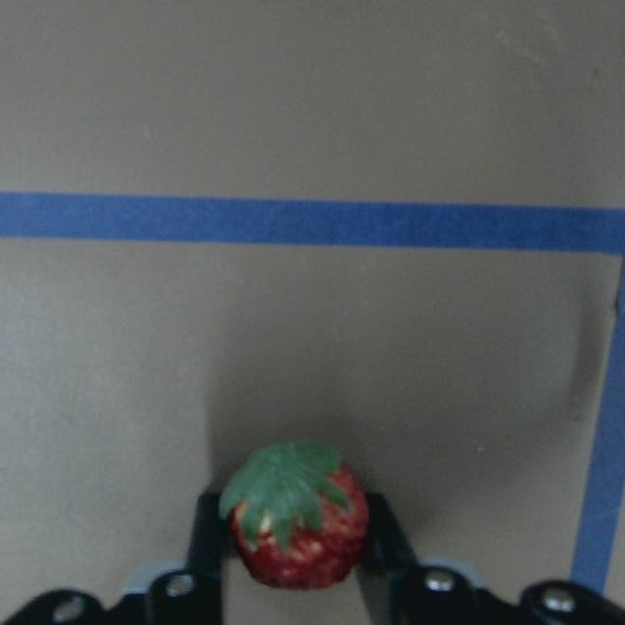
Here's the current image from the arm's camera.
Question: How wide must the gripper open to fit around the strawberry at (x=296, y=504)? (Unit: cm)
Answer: around 3.0 cm

